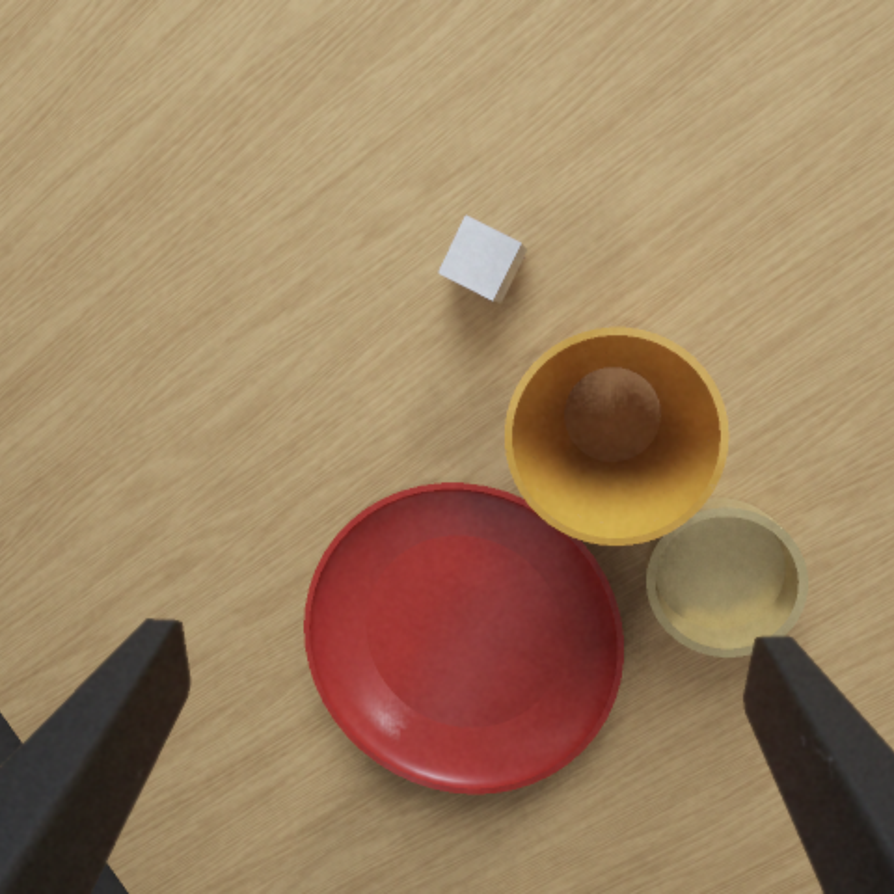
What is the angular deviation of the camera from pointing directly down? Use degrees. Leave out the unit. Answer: 14
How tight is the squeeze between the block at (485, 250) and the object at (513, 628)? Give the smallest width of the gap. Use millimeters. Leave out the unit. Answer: 93
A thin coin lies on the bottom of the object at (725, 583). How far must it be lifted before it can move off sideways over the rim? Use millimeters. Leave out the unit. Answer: 24
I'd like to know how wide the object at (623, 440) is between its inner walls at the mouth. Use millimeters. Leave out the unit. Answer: 81
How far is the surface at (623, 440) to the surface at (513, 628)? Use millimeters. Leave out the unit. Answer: 118
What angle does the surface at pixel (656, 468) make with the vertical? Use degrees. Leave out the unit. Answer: 10
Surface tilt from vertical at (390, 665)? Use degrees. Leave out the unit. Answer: 90
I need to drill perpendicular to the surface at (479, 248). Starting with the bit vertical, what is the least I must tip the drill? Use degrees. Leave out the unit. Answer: 0
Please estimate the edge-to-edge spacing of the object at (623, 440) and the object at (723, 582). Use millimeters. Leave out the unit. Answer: 26
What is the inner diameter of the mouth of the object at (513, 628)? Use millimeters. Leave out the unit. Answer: 166
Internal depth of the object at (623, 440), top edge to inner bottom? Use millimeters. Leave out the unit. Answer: 92
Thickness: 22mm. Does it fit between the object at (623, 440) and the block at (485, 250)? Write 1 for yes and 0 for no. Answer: 1
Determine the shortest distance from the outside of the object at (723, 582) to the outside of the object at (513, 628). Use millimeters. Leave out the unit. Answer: 16
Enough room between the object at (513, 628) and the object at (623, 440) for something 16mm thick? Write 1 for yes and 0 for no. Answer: 1
